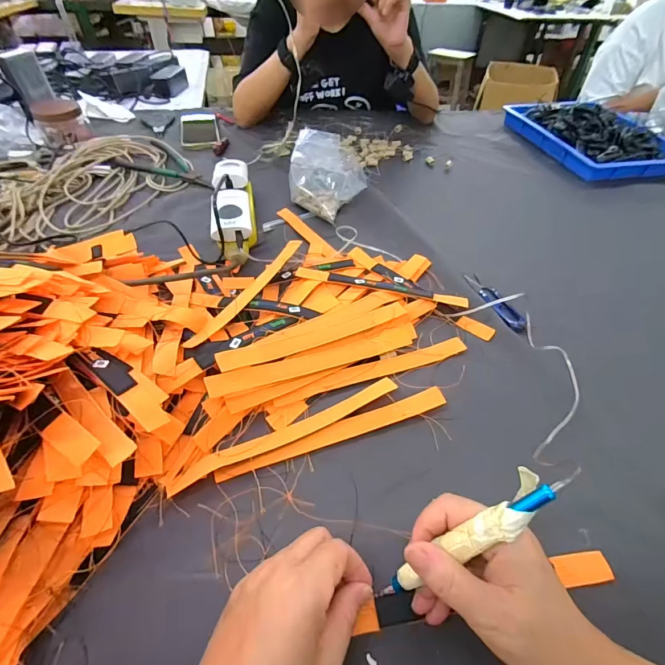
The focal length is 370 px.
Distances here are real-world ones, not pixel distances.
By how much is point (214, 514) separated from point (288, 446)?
3.10 inches

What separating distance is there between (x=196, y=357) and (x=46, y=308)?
139 millimetres

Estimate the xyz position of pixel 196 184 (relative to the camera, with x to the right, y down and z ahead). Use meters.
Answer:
(-0.244, -0.267, 0.675)

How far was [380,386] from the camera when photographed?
374mm

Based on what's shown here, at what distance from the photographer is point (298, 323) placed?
0.411 metres

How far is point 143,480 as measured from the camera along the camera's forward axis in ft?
0.989

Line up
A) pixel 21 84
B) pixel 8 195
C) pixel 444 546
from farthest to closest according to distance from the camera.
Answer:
pixel 21 84 > pixel 8 195 > pixel 444 546

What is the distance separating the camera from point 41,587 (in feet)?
0.785

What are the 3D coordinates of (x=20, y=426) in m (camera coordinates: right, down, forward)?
(-0.231, 0.071, 0.278)

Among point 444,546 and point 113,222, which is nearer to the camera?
point 444,546

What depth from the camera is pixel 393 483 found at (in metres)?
0.317

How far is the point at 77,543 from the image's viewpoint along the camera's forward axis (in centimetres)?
26.1

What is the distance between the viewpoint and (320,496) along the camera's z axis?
307mm

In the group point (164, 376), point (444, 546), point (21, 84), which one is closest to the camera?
point (444, 546)

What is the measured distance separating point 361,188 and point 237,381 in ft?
1.429

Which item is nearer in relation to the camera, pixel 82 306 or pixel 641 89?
pixel 82 306

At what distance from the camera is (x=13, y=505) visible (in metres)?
0.248

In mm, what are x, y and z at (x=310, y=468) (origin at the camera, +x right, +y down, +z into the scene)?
(-19, 122, 324)

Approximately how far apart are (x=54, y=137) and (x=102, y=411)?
2.396 ft

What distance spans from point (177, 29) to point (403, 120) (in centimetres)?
192.5

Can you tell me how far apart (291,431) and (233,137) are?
0.724 metres

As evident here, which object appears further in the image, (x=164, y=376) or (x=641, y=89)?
(x=641, y=89)

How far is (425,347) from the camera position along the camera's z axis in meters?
0.418
